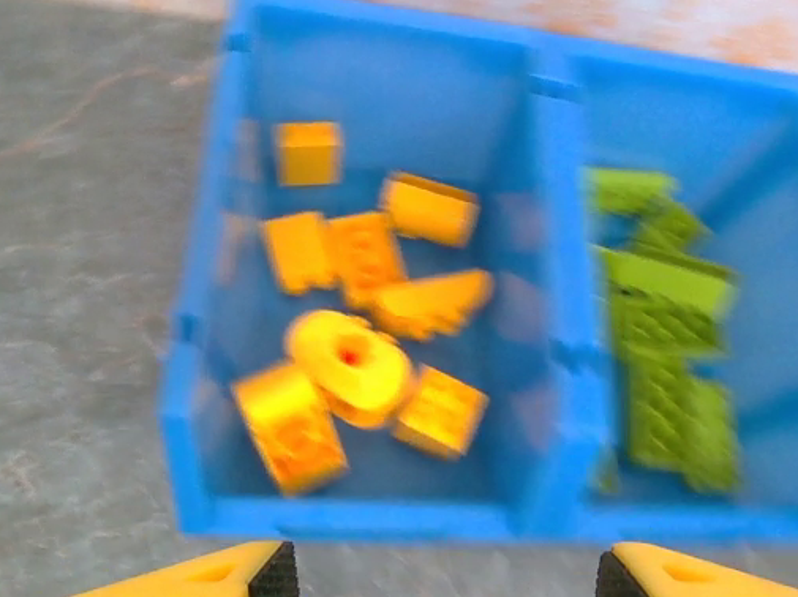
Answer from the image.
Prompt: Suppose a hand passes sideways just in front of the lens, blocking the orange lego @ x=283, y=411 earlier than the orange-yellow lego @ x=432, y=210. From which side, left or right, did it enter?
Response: left

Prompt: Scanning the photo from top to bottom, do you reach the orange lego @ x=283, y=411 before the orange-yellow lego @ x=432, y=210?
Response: no

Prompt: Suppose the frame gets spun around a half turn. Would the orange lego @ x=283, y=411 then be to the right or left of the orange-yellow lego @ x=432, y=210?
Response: right

